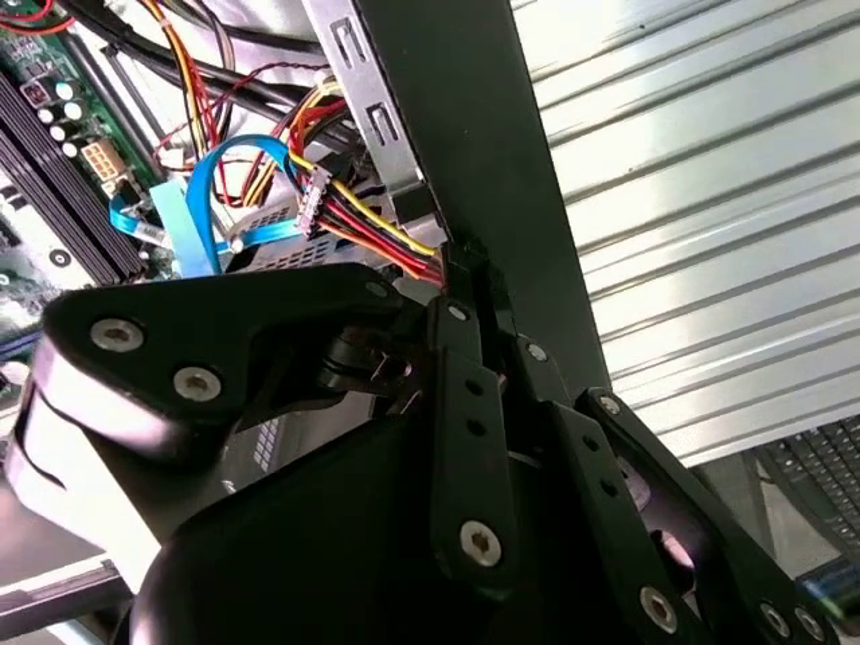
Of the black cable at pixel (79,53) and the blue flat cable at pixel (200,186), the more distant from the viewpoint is the black cable.
